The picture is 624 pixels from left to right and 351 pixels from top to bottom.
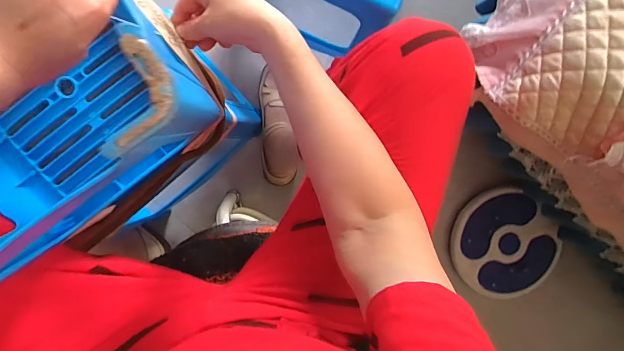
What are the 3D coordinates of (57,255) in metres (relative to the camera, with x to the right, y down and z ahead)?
(-0.297, 0.094, 0.455)

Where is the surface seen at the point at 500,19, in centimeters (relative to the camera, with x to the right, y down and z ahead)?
(26.7, -22.1, 51.9)

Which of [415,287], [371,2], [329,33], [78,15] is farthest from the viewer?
[329,33]

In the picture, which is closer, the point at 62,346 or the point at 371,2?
the point at 62,346

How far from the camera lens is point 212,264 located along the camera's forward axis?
1.740 feet

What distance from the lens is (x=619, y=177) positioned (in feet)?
1.554

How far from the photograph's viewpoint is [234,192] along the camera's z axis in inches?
31.28

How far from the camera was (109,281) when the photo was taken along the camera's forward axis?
0.448m

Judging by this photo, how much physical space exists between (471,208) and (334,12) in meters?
0.529

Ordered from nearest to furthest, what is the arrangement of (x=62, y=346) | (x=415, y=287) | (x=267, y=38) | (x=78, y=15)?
(x=415, y=287) → (x=78, y=15) → (x=267, y=38) → (x=62, y=346)

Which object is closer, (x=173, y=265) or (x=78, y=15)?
(x=78, y=15)

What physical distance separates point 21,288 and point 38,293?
1.7 centimetres

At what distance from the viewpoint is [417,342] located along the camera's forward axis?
0.797 ft

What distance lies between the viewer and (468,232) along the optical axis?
868 mm

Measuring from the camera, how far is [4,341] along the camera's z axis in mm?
398

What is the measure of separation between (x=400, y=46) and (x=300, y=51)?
0.099 meters

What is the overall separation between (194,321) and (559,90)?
19.41 inches

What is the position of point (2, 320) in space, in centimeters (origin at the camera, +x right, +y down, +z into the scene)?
(-31.6, 14.9, 40.1)

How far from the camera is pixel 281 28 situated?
1.180 ft

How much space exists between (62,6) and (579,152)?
58.9 centimetres

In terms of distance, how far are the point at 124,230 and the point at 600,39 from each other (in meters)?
0.789

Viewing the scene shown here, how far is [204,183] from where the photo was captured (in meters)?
0.810

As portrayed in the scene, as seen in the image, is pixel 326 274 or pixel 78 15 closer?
pixel 78 15
